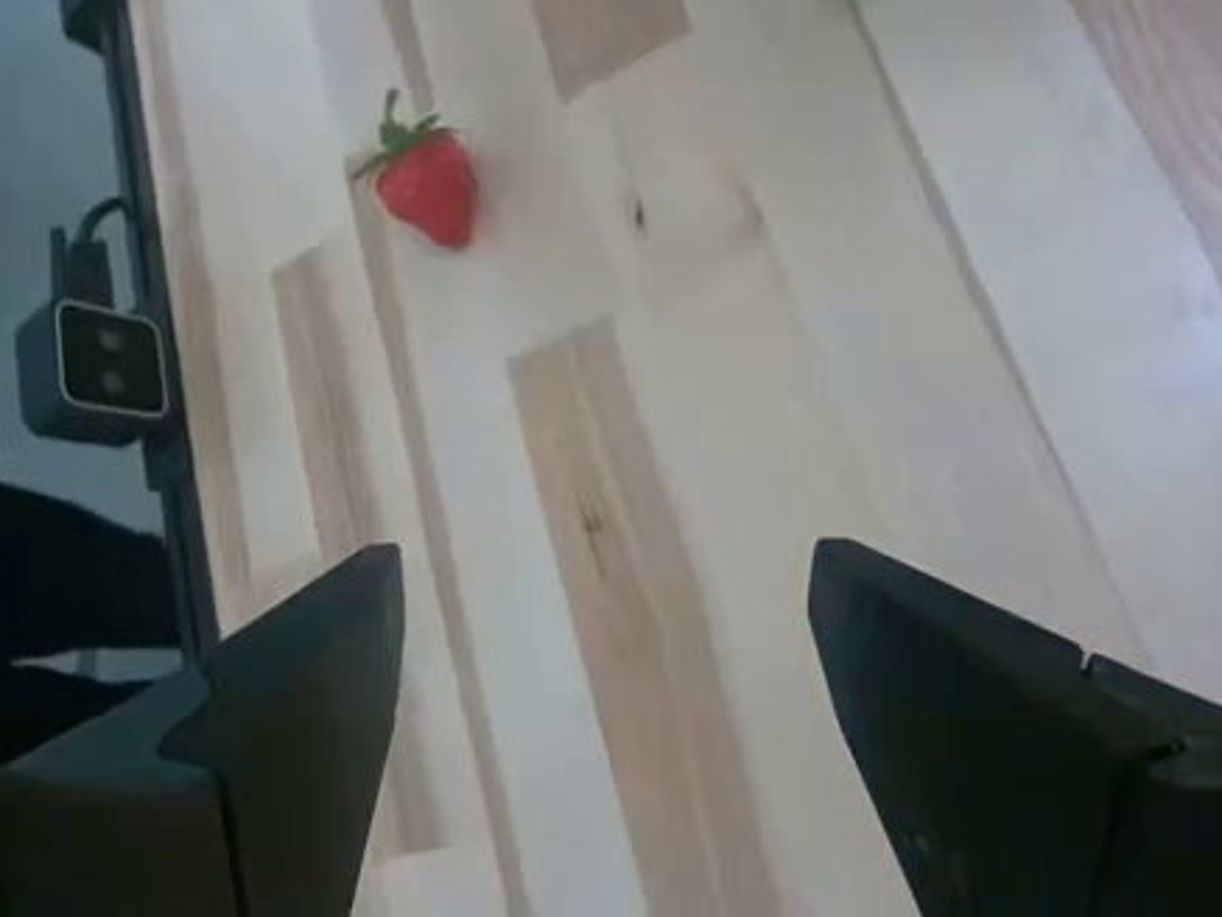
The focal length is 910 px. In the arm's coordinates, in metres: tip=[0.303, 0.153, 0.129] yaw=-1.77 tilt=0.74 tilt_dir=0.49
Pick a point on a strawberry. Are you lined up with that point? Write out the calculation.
Strawberry: pixel (423, 183)
Going straight down, the gripper lands at: (844, 584)
Gap right in the picture: about -0.116 m
Gap up in the picture: about 0.124 m
Picture right, in the arm's axes = (cos(yaw), sin(yaw)) = (cos(-1.77), sin(-1.77)) = (-0.198, -0.980)
Picture up, in the arm's axes = (-sin(yaw), cos(yaw)) = (0.980, -0.198)
Move = gap right * picture right + gap up * picture up = -0.116 * (-0.198, -0.980) + 0.124 * (0.980, -0.198) = (0.144, 0.089) m
Target = tip + move = (0.303, 0.153) + (0.144, 0.089) = (0.447, 0.242) m
Distance to move = sqrt(0.144^2 + 0.089^2) = 0.169 m
Lined up (within 0.02 m)? 0.169 >= 0.02, so no
